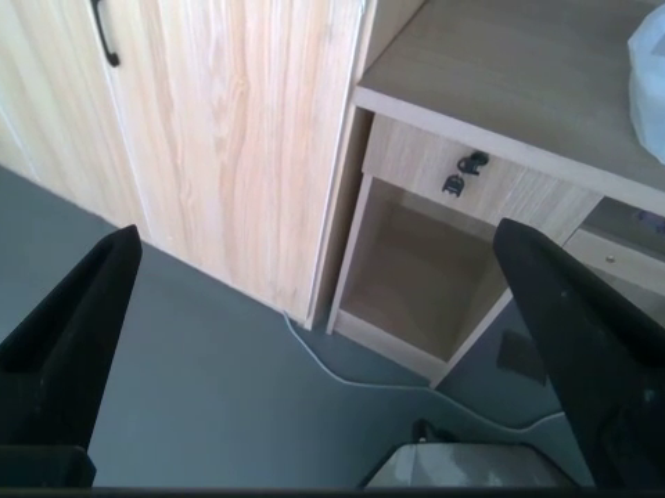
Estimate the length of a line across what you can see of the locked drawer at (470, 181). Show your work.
Real span ~ 29.2 cm
Edges: (368, 144), (579, 222)
Span in pixels = sqrt((579 - 368)**2 + (222 - 144)**2) = 225 px
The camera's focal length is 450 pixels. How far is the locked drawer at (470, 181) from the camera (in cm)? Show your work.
Distance = focal length * real span / span in pixels = 450 * 29.2 / 225 = 58.4 cm
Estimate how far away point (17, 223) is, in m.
1.352
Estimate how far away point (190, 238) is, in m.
1.059
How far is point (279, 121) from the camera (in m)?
0.690
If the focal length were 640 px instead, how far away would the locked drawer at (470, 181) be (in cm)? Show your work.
Distance = focal length * real span / span in pixels = 640 * 29.2 / 225 = 83.1 cm
